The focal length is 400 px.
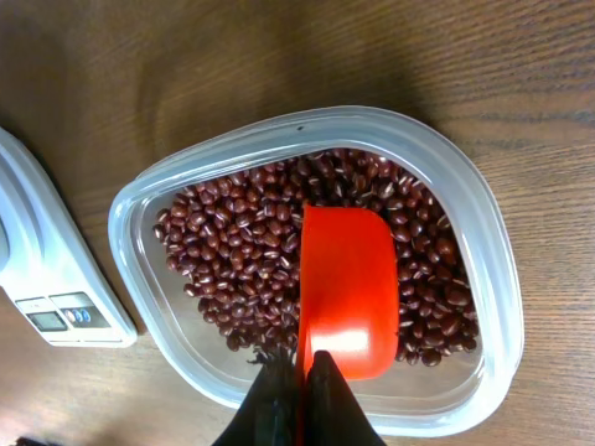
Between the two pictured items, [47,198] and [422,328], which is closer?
[422,328]

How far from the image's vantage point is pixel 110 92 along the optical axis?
255 millimetres

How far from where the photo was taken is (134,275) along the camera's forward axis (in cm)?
19.0

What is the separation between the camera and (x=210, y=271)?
0.648 feet

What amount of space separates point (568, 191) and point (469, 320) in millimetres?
66

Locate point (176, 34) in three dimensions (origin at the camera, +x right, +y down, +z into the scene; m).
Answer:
(-0.064, -0.100, 0.213)

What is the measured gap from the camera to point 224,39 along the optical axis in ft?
0.657

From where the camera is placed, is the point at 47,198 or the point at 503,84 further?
the point at 47,198

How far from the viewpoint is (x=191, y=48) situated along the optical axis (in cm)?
21.2

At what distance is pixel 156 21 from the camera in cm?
21.6

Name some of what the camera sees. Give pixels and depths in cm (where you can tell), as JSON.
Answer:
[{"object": "clear rounded-rectangular tub", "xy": [479, 248]}, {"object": "orange plastic scoop", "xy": [346, 291]}, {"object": "beans", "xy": [224, 253], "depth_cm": 19.1}]

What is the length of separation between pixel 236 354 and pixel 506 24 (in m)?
0.189

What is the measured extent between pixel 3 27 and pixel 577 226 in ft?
1.201

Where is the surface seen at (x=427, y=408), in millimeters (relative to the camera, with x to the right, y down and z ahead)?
(46, 66, 141)

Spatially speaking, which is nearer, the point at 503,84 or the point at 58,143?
the point at 503,84

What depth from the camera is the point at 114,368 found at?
41.4 centimetres

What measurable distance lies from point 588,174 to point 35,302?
0.443 metres

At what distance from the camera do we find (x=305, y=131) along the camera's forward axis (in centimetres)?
11.4
